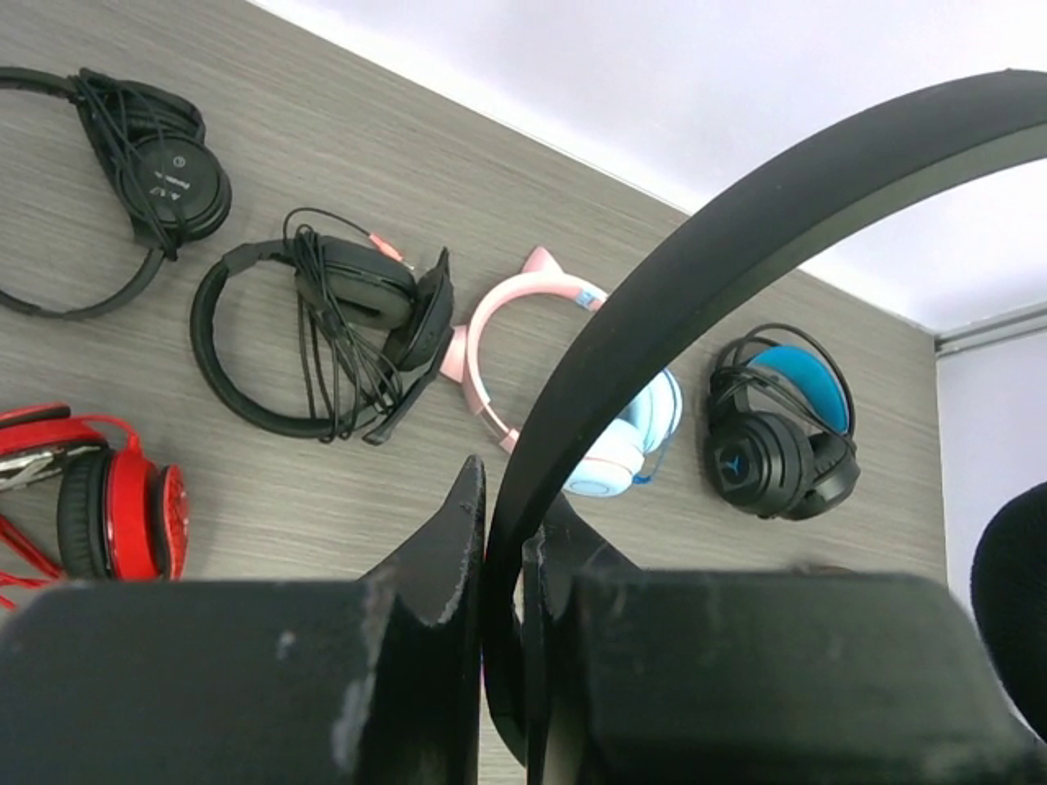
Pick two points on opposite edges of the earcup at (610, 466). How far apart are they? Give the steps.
True size ≈ 6.8 cm
Edges: (589, 495), (637, 431)
Size in pixels = √((637 - 589)² + (495 - 431)²) = 80 px
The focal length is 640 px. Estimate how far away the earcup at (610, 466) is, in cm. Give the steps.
Depth = focal length × true size / size in pixels = 640 × 6.8 / 80 = 54.4 cm
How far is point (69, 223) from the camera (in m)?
0.443
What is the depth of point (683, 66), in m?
0.561
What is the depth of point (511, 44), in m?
0.565
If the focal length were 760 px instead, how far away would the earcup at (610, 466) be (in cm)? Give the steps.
Depth = focal length × true size / size in pixels = 760 × 6.8 / 80 = 64.6 cm
